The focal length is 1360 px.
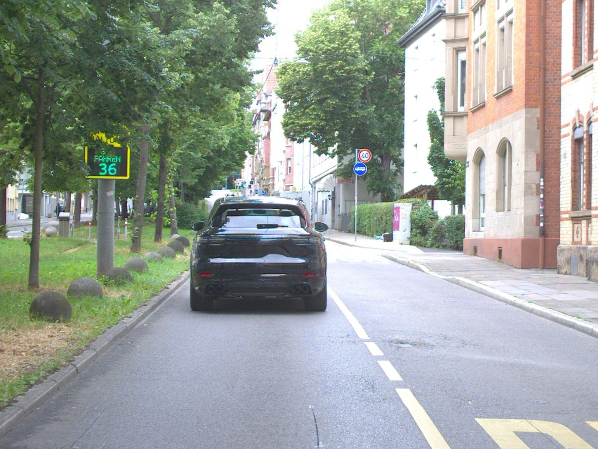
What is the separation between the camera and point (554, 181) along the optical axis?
1367 inches

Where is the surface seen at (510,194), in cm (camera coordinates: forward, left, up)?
(3871, -602, 85)

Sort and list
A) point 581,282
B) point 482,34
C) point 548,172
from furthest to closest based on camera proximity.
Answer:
point 482,34 > point 548,172 > point 581,282

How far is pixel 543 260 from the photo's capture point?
114 feet

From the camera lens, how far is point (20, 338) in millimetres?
13934

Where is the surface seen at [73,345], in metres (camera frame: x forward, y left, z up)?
(13.57, 2.24, -1.19)

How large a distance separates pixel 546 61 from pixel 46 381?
85.1 feet

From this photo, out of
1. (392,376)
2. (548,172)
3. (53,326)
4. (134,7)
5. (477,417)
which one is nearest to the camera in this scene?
(477,417)

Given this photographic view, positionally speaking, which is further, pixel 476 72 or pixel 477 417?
pixel 476 72

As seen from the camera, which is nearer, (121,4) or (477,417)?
(477,417)

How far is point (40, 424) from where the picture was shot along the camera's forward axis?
31.2ft

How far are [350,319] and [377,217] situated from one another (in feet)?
180

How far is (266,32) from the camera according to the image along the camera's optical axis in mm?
35993

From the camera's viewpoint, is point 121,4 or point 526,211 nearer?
point 121,4

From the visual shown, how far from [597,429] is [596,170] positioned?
66.8ft

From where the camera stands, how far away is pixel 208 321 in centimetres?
1795

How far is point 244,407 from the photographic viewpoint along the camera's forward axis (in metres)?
10.4

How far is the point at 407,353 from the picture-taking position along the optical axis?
14.3m

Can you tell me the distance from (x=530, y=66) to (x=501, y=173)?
190 inches

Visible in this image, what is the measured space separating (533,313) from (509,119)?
1804 cm

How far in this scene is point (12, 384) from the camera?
10551 mm

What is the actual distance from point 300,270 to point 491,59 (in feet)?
84.4

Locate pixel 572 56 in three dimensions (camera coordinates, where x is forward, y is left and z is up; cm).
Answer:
(3482, -703, 428)
